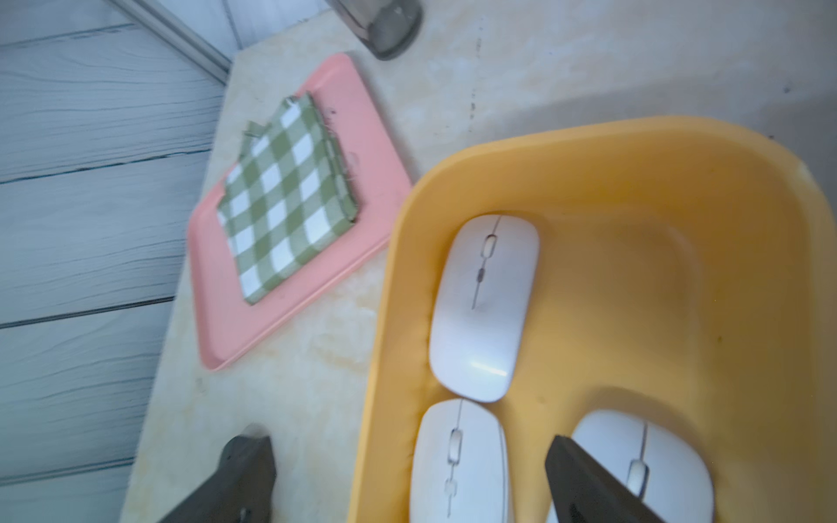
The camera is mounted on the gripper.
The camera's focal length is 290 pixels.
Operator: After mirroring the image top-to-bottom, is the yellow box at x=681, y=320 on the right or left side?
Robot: Right
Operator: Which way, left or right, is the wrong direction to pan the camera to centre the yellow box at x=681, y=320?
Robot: Left
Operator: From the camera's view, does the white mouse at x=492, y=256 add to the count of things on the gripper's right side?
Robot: Yes
